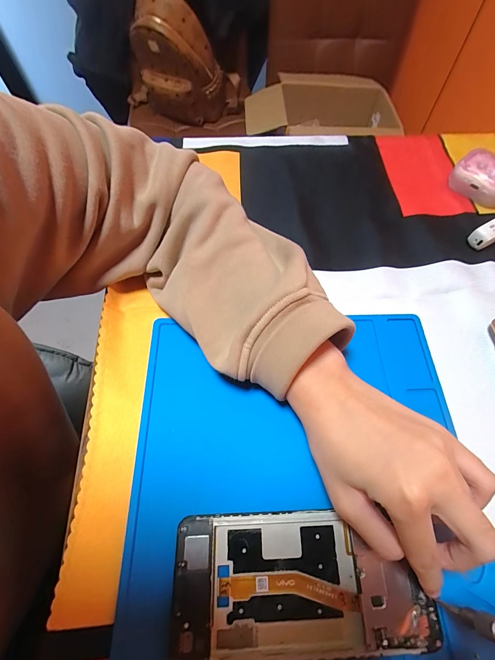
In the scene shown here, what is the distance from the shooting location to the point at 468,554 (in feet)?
0.429

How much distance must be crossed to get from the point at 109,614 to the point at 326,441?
0.159 meters

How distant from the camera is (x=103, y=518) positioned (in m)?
0.183

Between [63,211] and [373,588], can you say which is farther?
[63,211]

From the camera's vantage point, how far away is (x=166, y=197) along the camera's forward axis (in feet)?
0.777

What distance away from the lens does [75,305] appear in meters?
1.135

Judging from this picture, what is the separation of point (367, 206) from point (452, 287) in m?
0.126

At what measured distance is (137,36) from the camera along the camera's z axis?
32.55 inches

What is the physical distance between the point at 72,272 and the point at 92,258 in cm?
2.1

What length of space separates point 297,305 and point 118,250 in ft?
0.487

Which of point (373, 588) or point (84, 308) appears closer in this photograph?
point (373, 588)

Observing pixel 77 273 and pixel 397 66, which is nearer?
pixel 77 273

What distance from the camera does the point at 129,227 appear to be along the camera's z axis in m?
0.233

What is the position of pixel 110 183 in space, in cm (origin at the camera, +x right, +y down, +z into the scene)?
(-9.5, -10.0, 22.0)

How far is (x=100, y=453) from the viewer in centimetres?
20.0

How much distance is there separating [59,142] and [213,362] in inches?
6.47

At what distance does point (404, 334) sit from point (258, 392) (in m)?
0.135

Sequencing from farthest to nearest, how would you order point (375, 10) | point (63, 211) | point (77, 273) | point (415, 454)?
point (375, 10)
point (77, 273)
point (63, 211)
point (415, 454)

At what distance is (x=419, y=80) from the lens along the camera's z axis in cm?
104.8

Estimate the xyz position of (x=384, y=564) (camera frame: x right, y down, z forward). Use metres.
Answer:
(0.081, 0.140, 0.157)

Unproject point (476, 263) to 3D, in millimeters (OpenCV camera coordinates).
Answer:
(225, -63, 285)

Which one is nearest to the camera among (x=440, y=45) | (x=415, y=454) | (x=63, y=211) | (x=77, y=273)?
(x=415, y=454)

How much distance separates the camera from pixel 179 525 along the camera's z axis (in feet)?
0.566
